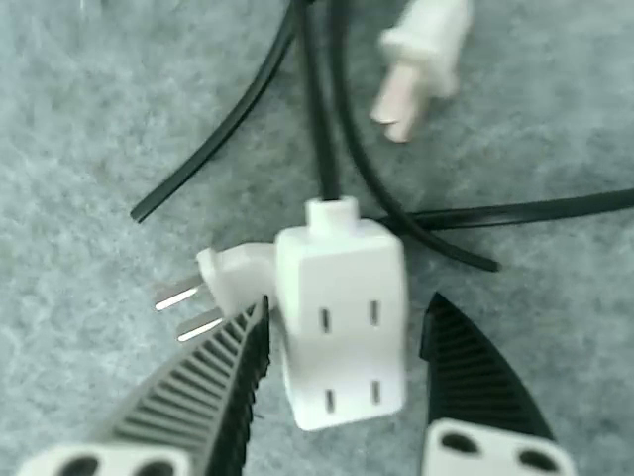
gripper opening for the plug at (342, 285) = 29 mm
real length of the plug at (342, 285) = 55 mm
